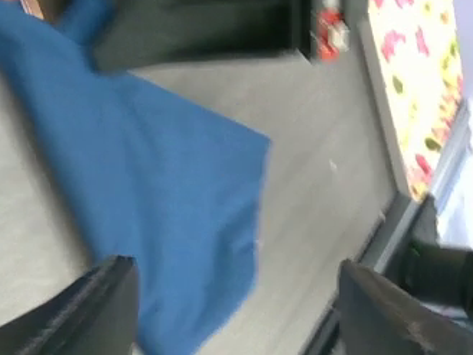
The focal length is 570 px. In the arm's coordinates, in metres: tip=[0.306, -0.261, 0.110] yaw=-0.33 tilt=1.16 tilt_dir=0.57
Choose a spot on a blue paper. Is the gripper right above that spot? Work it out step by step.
Blue paper: at (158, 176)
Where the gripper would land: (11, 237)
Offset right in the image ≈ 0.069 m
Offset up in the image ≈ 0.020 m
Image right, in the arm's axes = (cos(yaw), sin(yaw)) = (cos(-0.33), sin(-0.33)) = (0.946, -0.324)
Image up, in the arm's axes = (-sin(yaw), cos(yaw)) = (0.324, 0.946)
Move = offset right × image right + offset up × image up = 0.069 × (0.946, -0.324) + 0.020 × (0.324, 0.946) = (0.072, -0.003) m
New position = tip + move = (0.306, -0.261) + (0.072, -0.003) = (0.378, -0.264) m
Length of the move = √(0.072² + (-0.003)²) = 0.072 m
Lined up (within 0.02 m)? 0.072 ≥ 0.02, so no
